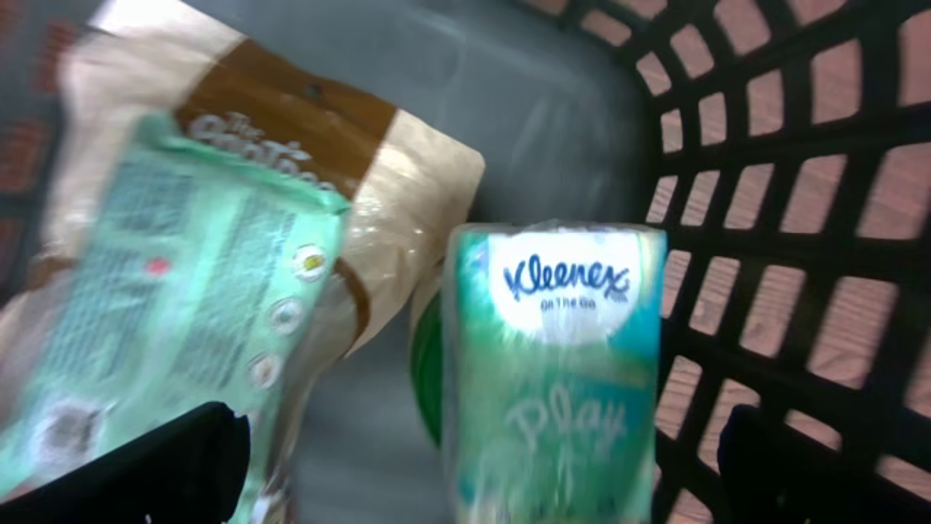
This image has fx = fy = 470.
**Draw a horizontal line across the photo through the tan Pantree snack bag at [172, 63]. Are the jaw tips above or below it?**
Below

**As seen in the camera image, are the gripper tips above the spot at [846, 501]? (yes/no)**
Yes

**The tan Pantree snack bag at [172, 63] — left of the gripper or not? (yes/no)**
Yes

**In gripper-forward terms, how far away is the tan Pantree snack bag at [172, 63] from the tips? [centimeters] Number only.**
12.2

